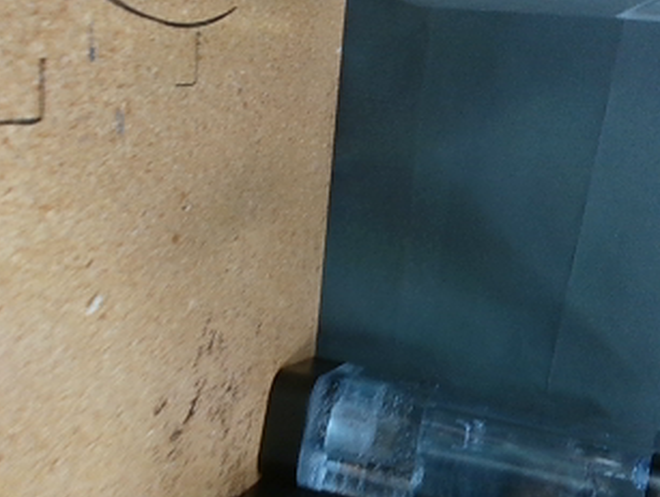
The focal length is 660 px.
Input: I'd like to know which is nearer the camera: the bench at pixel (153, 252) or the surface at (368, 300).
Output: bench at pixel (153, 252)
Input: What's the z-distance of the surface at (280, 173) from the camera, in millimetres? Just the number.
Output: 417
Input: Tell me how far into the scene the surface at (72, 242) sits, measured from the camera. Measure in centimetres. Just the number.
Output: 23.2
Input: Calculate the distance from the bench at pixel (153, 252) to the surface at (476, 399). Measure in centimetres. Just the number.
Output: 35.0
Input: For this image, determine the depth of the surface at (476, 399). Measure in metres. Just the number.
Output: 0.547
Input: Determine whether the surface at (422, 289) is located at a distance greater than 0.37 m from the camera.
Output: yes
